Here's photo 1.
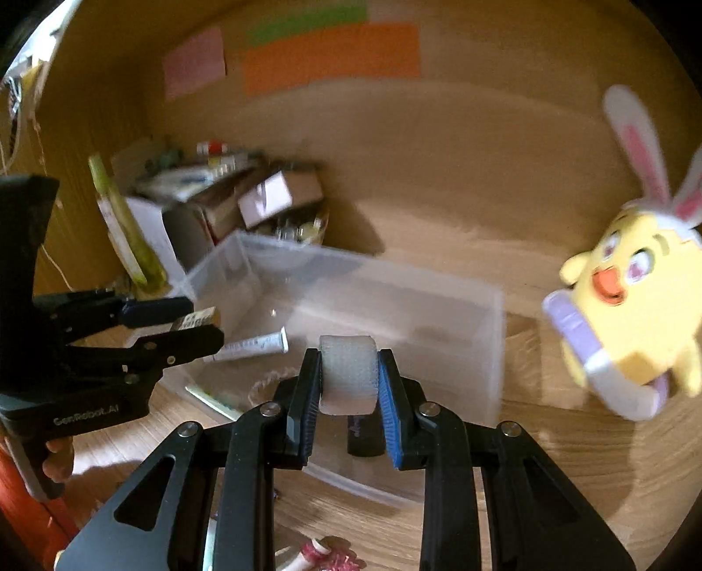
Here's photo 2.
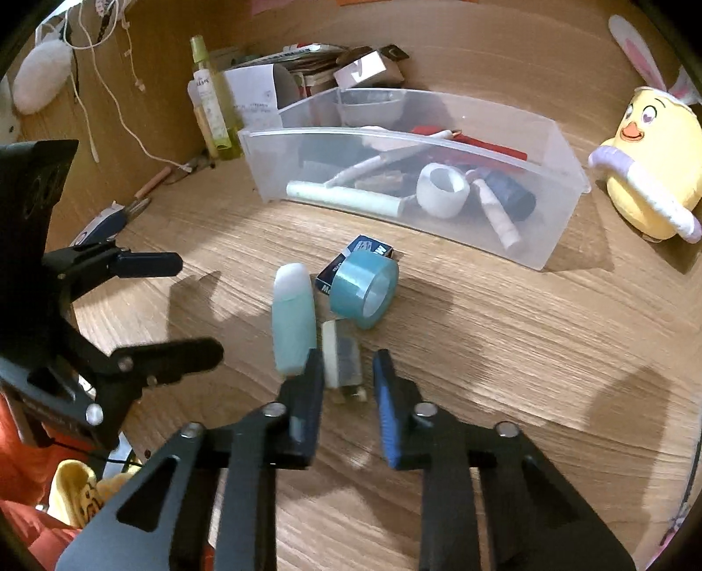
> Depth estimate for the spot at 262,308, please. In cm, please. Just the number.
16.9
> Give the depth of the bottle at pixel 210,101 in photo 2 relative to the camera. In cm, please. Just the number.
28.2
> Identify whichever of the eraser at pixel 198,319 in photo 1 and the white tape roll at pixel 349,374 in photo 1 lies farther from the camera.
eraser
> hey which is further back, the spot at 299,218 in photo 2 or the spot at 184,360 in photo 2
spot at 299,218 in photo 2
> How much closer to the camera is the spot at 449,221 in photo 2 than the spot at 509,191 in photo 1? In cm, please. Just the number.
5.5
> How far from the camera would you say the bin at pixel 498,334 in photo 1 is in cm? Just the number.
15.7
